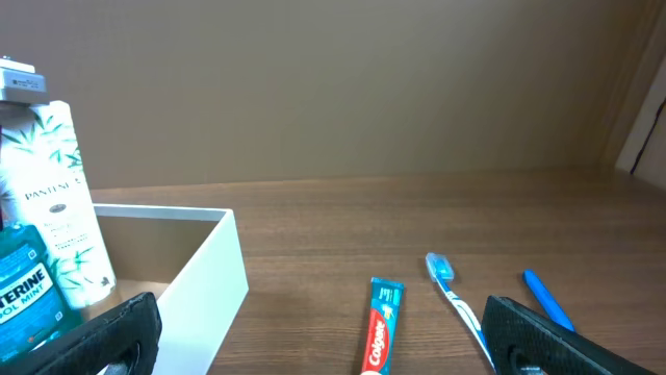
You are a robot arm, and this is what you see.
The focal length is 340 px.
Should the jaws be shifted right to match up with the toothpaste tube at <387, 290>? Yes.
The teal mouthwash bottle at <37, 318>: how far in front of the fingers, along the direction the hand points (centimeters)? 12.3 cm.
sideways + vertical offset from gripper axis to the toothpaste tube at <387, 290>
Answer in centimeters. Right 5.8 cm, down 17.1 cm.
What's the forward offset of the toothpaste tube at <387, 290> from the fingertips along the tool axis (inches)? 7.9 in.
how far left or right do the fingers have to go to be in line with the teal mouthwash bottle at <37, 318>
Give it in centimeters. Left 23.1 cm.
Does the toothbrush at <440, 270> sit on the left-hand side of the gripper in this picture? No.
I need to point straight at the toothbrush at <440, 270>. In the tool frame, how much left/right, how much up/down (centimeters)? Right 12.1 cm, down 16.8 cm.
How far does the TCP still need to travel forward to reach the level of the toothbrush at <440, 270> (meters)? 0.230 m.
